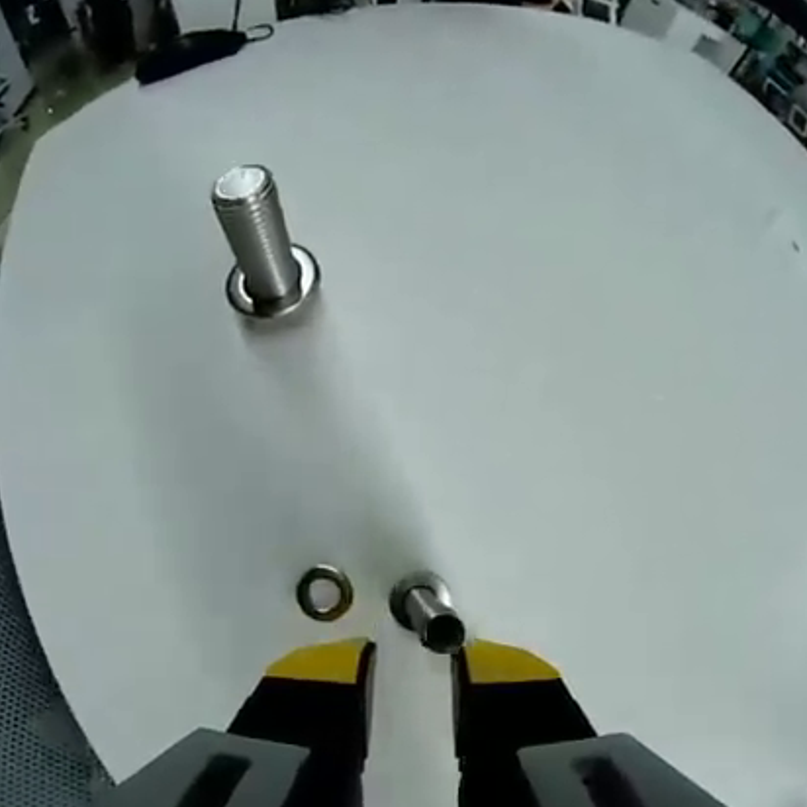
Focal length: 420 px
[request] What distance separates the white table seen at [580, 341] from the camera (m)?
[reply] ~0.157 m
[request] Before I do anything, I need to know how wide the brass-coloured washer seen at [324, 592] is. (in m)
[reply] ~0.019 m
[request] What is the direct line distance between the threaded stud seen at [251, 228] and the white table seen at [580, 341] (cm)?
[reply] ~13.2 cm
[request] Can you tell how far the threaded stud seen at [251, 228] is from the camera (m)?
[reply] ~0.102 m
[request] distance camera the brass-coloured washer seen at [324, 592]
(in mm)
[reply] ~132 mm
